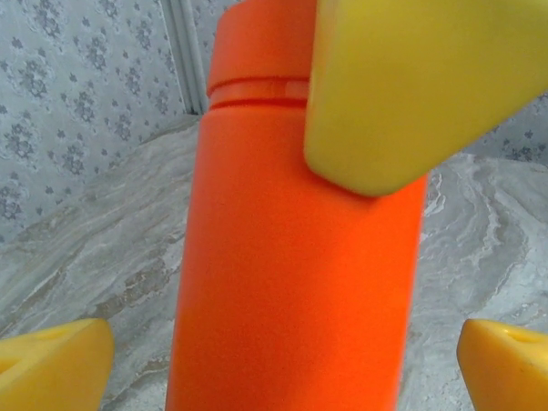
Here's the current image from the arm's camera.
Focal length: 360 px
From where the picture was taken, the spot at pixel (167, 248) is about 18 in away.
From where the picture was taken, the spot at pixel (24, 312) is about 15 in away.
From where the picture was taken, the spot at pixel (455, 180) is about 21 in away.
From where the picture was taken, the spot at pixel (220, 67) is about 3 in away.
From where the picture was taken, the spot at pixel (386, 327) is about 3 in away.
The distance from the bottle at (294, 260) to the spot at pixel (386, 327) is 1 in.
